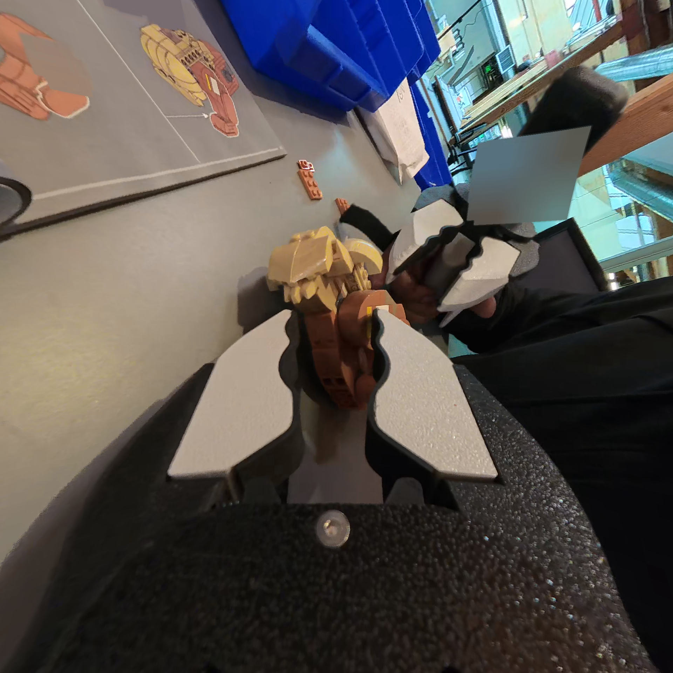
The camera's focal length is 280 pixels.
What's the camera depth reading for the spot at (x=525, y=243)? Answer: Depth: 214 millimetres.
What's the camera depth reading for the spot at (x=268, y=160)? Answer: Depth: 203 millimetres.
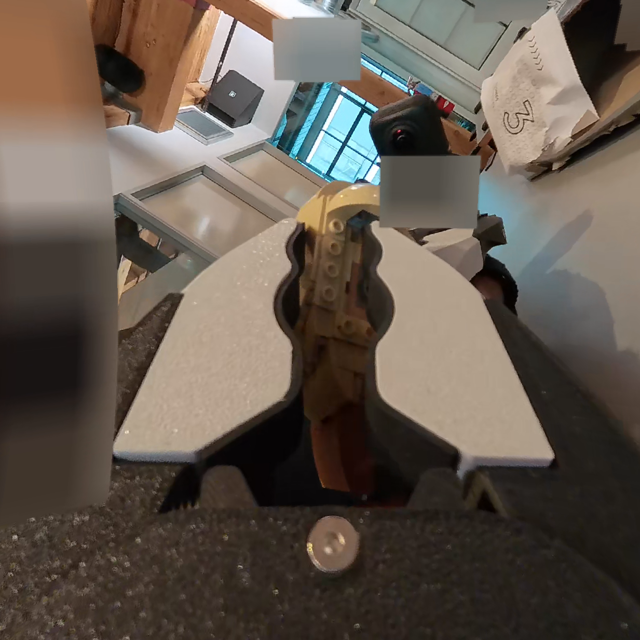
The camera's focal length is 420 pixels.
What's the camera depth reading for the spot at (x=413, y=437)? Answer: Depth: 71 millimetres.
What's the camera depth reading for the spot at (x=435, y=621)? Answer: Depth: 49 millimetres.
